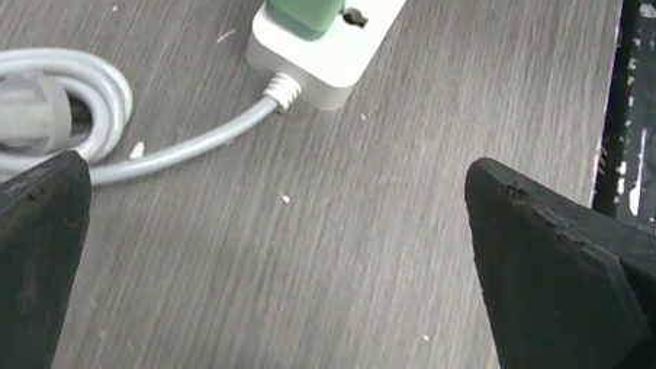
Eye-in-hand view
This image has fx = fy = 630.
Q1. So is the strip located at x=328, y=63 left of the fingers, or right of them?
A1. right

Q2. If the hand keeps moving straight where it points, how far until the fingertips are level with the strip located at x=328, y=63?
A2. 0.085 m

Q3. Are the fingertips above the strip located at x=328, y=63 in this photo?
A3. no

